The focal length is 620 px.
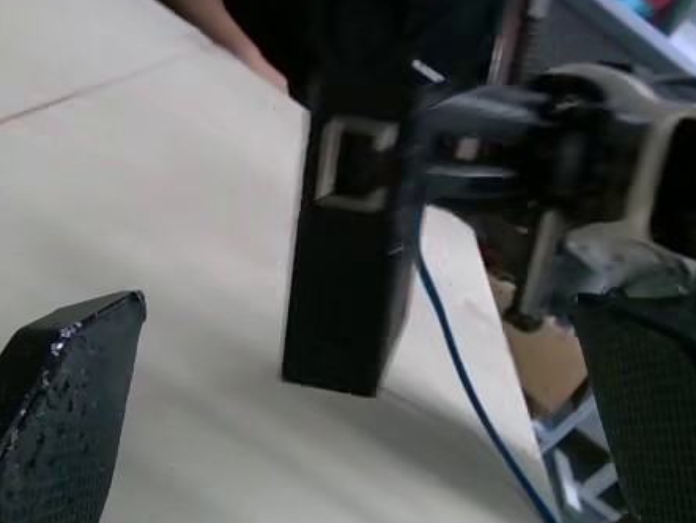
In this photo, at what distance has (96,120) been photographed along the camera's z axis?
14.93 inches

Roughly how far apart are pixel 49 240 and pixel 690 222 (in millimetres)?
238

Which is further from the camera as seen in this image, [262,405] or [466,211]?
[262,405]

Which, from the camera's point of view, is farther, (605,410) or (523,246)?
(523,246)

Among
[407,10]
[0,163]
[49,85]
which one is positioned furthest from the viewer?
[407,10]

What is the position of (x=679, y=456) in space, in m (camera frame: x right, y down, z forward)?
(0.039, 0.023, 0.077)

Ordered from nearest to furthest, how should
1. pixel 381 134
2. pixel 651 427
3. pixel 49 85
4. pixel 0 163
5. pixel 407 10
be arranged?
pixel 651 427 → pixel 381 134 → pixel 0 163 → pixel 49 85 → pixel 407 10

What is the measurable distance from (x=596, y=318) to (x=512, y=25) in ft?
0.496

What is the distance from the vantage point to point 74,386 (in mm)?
72

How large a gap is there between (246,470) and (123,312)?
0.528 ft

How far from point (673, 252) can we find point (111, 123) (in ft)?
1.082

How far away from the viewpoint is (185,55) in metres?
0.644

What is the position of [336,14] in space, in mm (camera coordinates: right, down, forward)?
(-17, -336, 849)

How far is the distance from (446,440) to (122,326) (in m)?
0.281

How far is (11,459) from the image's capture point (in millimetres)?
58

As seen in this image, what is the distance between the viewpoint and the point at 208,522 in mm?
204

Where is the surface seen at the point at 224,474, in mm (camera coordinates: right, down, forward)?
(-45, 78, 224)

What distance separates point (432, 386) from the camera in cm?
37.8

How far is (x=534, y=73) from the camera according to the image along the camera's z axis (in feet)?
0.683

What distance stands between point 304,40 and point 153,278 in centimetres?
65.0

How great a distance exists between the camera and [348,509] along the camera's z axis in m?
0.252

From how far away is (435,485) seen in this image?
0.997 feet

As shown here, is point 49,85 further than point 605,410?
Yes
